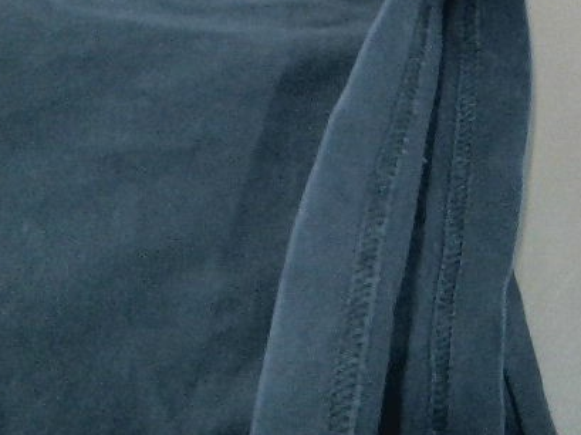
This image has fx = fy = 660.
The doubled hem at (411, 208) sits 19.1 cm from the camera.
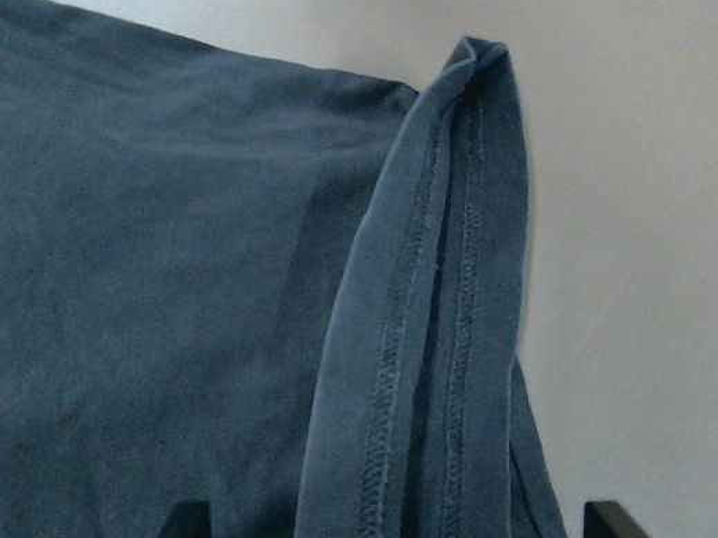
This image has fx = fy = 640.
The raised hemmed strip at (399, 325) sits 20.4 cm from the camera.
